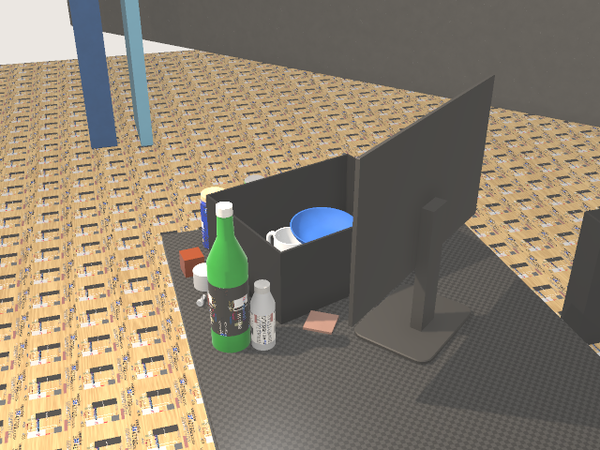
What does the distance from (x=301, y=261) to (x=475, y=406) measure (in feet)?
1.388

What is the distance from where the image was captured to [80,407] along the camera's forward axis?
232.0 centimetres

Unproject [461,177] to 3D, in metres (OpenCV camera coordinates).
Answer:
(0.322, -0.094, 1.424)

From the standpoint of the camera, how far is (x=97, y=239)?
3250 mm

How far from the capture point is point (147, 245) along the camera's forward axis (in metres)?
3.209

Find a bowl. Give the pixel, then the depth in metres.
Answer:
(319, 223), 1.606 metres

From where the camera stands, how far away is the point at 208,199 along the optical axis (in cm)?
157.5

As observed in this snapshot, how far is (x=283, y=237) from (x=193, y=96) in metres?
3.522

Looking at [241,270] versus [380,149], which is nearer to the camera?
[380,149]

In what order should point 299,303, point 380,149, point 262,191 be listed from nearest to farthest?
point 380,149 → point 299,303 → point 262,191

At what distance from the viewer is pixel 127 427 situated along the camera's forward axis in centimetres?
224.2

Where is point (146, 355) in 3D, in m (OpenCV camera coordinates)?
(-0.546, 0.466, 2.545)

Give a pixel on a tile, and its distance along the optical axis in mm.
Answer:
[321,322], 1451 mm

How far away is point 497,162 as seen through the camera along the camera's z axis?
400.0 centimetres

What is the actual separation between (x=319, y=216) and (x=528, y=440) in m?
0.661

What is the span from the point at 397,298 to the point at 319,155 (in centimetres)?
262.7

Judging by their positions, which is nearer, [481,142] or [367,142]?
[481,142]

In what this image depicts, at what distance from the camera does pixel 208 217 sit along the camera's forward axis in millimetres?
1602

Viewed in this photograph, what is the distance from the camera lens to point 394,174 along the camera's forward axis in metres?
1.164
